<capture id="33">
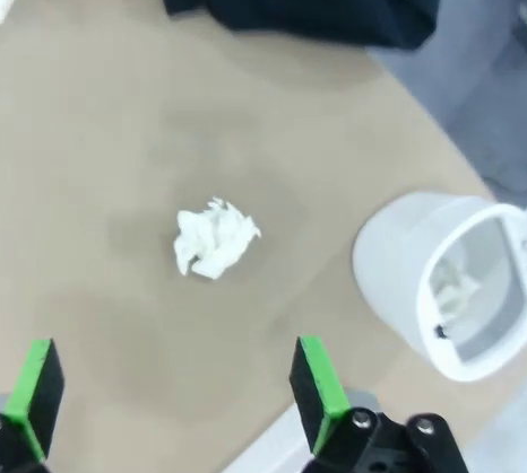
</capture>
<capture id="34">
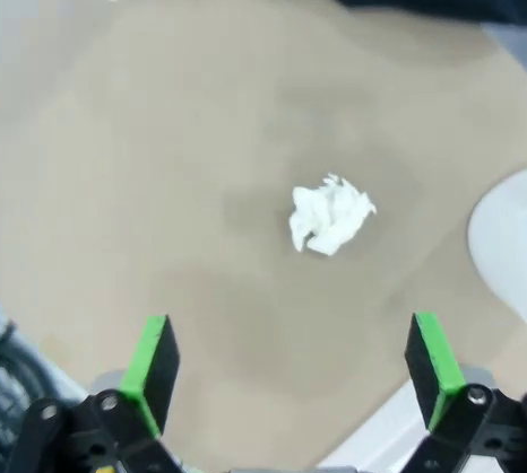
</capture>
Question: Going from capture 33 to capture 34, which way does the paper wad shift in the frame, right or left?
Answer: Right

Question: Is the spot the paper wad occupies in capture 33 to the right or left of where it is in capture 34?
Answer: Left

